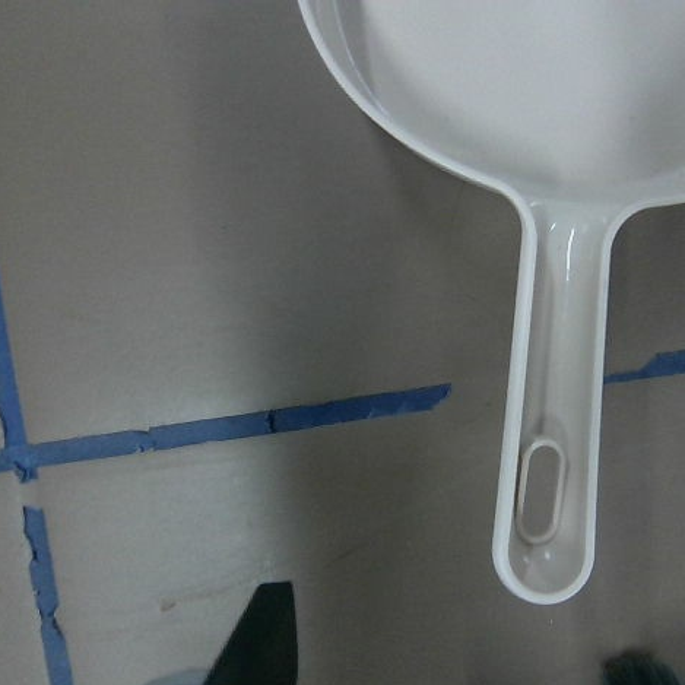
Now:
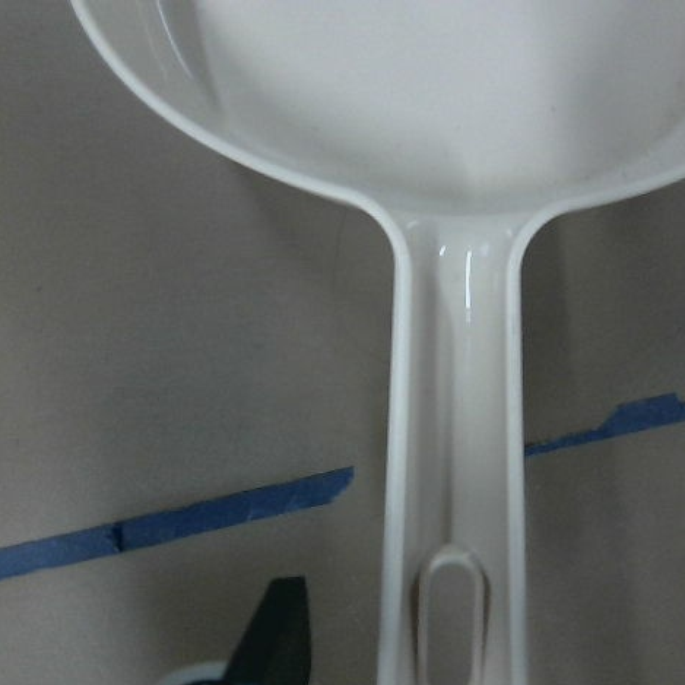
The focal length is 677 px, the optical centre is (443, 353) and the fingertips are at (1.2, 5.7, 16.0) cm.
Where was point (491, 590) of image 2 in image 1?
[570, 469]
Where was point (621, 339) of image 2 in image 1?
[665, 303]
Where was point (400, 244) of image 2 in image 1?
[531, 222]
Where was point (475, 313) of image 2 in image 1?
[573, 275]
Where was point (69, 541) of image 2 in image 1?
[233, 421]
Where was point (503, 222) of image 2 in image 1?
[599, 211]
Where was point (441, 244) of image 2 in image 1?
[552, 222]
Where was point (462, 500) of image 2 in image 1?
[553, 406]
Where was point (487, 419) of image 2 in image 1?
[578, 352]
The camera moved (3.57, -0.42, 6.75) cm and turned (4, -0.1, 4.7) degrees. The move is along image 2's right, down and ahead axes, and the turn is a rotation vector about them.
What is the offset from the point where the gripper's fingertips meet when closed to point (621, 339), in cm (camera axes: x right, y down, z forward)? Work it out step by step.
In image 1: (665, 303)
Lens distortion: small
Corrected for the turn = (665, 303) rotated by (-4, 0.1, -4.7) degrees = (663, 332)
Parallax in x = 663 - 621 = 42 px
Pixels from centre = 663 - 443 = 220 px
Depth = (focal length · move right - pixels from centre · move ahead) / parallax = (677 · 3.57 - 220 · 6.75) / 42 = (2416.89 - 1485) / 42 = 931.89 / 42 = 22.2 cm
Right of the camera = (x - centre x) · depth / focal length = (621 - 443) · 22.2 / 677 = 5.8 cm
Down from the camera = (y - centre y) · depth / focal length = (339 - 353) · 22.2 / 677 = -0.5 cm
Offset = (right, down, depth) - fingertips = (5.8, -0.5, 22.2) - (1.2, 5.7, 16.0) = (4.6, -6.2, 6.2) cm
Between the fingers? no
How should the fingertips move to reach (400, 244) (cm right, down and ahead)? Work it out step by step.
In image 1: (531, 222)
Lens distortion: small
Corrected for the turn = (531, 222) rotated by (-4, 0.1, -4.7) degrees = (522, 264)
Parallax in x = 522 - 400 = 122 px
Pixels from centre = 522 - 443 = 79 px
Depth = (focal length · move right - pixels from centre · move ahead) / parallax = (677 · 3.57 - 79 · 6.75) / 122 = (2416.89 - 533.25) / 122 = 1883.64 / 122 = 15.4 cm
Right of the camera = (x - centre x) · depth / focal length = (400 - 443) · 15.4 / 677 = -1.0 cm
Down from the camera = (y - centre y) · depth / focal length = (244 - 353) · 15.4 / 677 = -2.5 cm
Offset = (right, down, depth) - fingertips = (-1.0, -2.5, 15.4) - (1.2, 5.7, 16.0) = (-2.2, -8.2, -0.6) cm
Between the fingers? no
